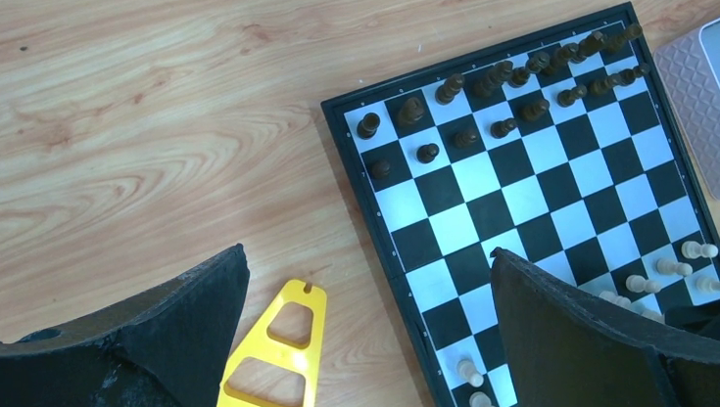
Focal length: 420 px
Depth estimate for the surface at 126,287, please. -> 13.6 inches
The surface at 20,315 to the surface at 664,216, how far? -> 22.1 inches
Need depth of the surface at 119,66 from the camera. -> 13.9 inches
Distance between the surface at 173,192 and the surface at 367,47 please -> 8.3 inches
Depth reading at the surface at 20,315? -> 13.2 inches
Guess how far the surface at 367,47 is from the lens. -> 15.0 inches
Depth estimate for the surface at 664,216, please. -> 15.3 inches
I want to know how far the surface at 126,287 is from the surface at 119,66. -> 7.2 inches
